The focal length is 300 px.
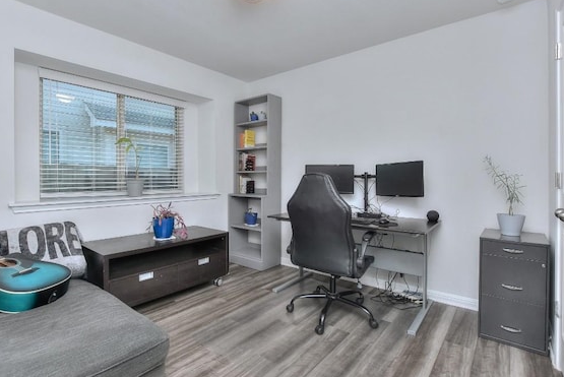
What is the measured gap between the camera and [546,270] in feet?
6.26

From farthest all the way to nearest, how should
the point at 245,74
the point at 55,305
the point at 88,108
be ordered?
the point at 245,74
the point at 88,108
the point at 55,305

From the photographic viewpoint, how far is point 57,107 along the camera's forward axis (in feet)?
9.01

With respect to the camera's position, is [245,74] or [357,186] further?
[245,74]

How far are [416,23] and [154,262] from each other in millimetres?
3163

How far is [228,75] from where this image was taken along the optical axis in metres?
3.95

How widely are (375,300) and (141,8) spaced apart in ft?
10.5

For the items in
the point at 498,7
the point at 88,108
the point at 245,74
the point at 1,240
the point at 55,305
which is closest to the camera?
the point at 55,305

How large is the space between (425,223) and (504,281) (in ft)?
2.29

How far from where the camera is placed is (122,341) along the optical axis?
1.38 meters

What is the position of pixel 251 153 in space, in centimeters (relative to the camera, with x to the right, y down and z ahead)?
(-42, -48, 412)

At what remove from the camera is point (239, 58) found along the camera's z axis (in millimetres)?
3381

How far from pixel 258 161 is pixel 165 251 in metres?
1.72

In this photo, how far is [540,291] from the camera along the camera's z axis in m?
1.93

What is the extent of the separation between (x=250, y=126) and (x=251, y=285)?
6.90ft

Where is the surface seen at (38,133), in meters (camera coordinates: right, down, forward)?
(-2.16, -0.49, 2.60)

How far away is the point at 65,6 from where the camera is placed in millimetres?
2335

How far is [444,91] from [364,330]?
2145 mm

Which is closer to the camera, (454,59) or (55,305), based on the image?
(55,305)

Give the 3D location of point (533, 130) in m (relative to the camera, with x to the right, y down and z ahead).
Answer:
(1.92, -0.44, 2.34)

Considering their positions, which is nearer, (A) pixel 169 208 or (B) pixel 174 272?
(B) pixel 174 272

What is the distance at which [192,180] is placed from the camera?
12.8ft

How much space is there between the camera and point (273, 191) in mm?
3795
